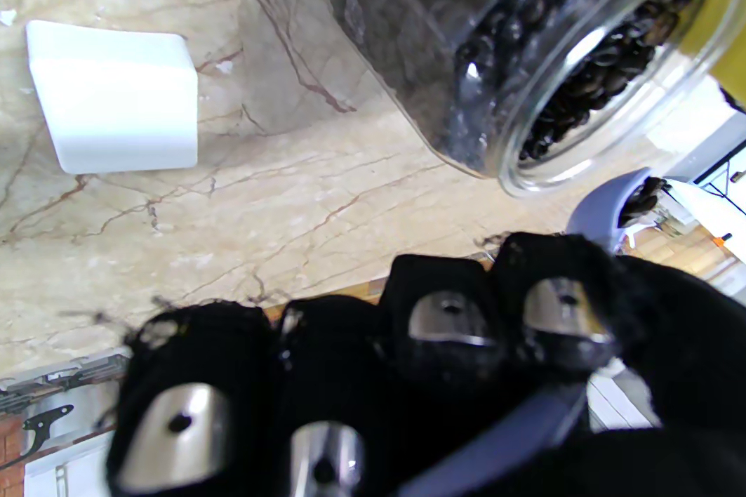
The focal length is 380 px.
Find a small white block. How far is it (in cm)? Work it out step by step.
Position in the image: (116, 81)
Endpoints: (110, 30), (117, 171)
Size in pixels = sqrt((117 - 110)^2 + (171 - 30)^2) = 141 px
Physical size: about 6.1 cm
Depth = focal length * physical size / size in pixels = 380 * 6.1 / 141 = 16.4 cm
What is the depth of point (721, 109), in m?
0.619
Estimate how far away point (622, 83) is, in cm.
16.2
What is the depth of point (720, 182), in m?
2.942
